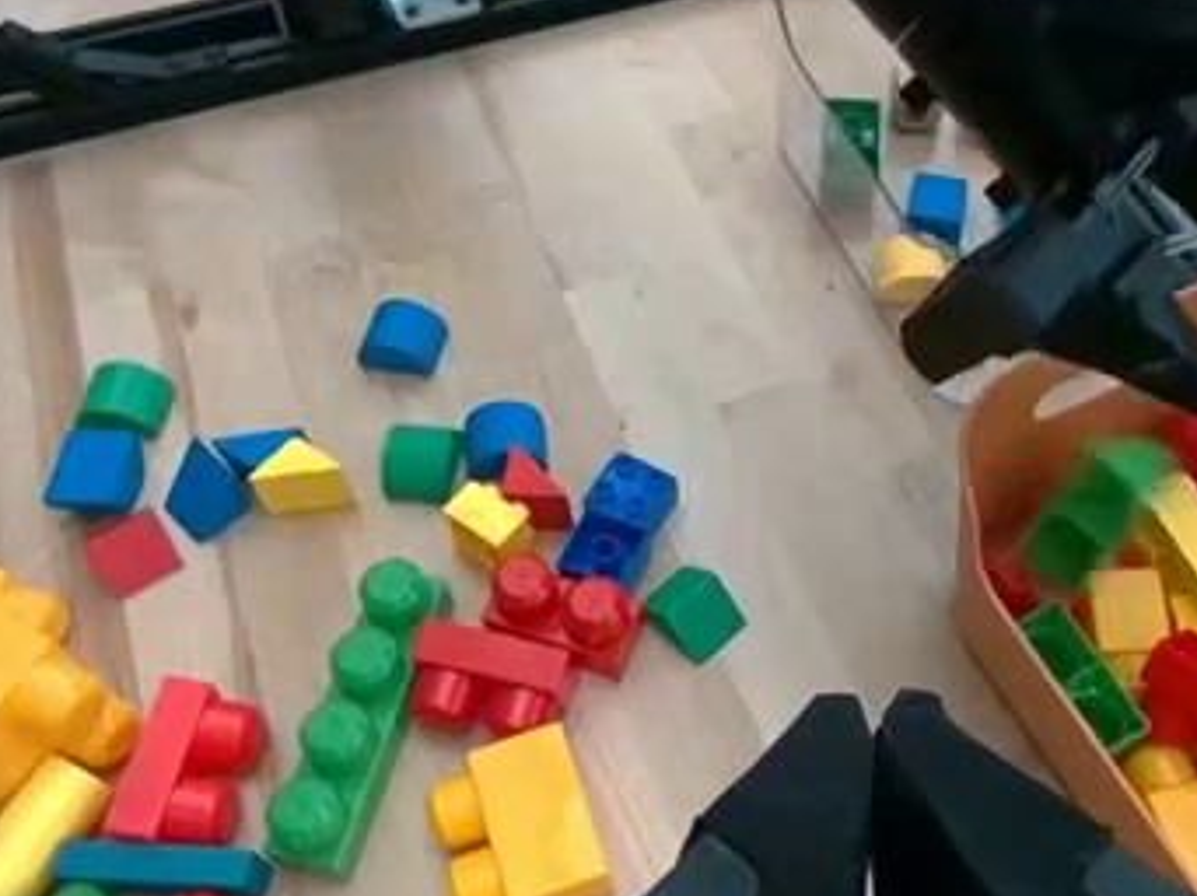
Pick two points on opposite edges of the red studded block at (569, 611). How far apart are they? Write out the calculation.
Real size ~ 6.3 cm
Opposite edges: (496, 580), (638, 641)
Apparent size = sqrt((638 - 496)**2 + (641 - 580)**2) = 155 px
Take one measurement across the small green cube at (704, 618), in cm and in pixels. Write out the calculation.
Real size ~ 3.6 cm
Opposite edges: (668, 582), (727, 641)
Apparent size = sqrt((727 - 668)**2 + (641 - 582)**2) = 83 px
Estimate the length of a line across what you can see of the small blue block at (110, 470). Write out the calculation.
Real size ~ 3.6 cm
Opposite edges: (54, 470), (141, 470)
Apparent size = 141 - 54 = 87 px
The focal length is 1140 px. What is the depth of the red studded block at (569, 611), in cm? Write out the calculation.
Distance from the camera = focal length * real size / apparent size = 1140 * 6.3 / 155 = 46.3 cm
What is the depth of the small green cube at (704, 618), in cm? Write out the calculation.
Distance from the camera = focal length * real size / apparent size = 1140 * 3.6 / 83 = 49.4 cm
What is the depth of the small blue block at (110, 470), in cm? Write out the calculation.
Distance from the camera = focal length * real size / apparent size = 1140 * 3.6 / 87 = 47.2 cm
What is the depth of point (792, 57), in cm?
65.1
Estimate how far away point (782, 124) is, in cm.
64.6
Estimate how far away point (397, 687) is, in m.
0.46
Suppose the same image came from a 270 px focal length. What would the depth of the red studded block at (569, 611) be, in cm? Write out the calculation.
Distance from the camera = focal length * real size / apparent size = 270 * 6.3 / 155 = 11.0 cm
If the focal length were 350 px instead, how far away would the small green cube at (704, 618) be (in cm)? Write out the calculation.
Distance from the camera = focal length * real size / apparent size = 350 * 3.6 / 83 = 15.2 cm
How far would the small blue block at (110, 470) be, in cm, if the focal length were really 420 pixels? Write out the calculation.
Distance from the camera = focal length * real size / apparent size = 420 * 3.6 / 87 = 17.4 cm
